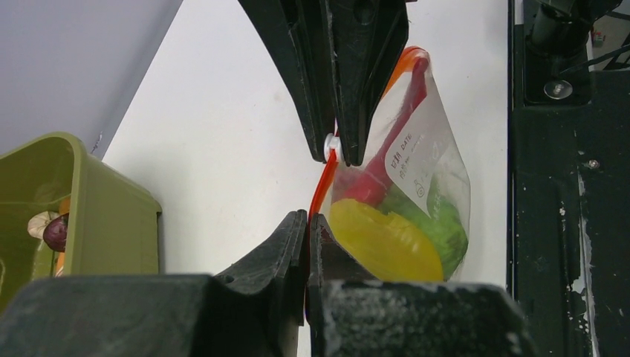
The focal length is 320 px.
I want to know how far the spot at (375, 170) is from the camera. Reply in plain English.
20.4 cm from the camera.

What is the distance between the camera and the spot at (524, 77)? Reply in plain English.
I'd say 42.6 cm.

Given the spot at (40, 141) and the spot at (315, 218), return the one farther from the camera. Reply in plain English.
The spot at (40, 141) sits farther back.

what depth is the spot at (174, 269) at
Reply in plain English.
The camera is 47.4 cm from the spot at (174, 269).

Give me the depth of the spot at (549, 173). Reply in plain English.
Maybe 37.1 cm.

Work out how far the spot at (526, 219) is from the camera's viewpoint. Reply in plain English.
The spot at (526, 219) sits about 36.1 cm away.

